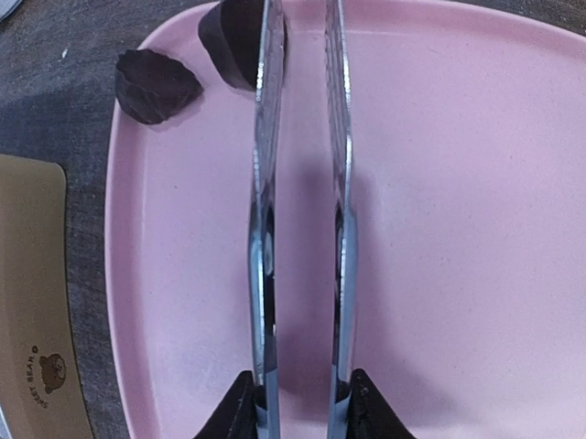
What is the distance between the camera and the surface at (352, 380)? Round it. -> Its depth is about 0.08 metres.
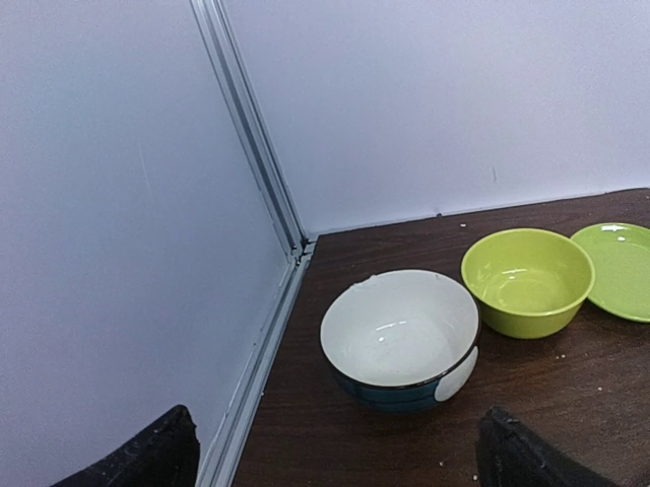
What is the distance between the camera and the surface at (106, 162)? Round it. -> Its depth is about 0.22 metres.
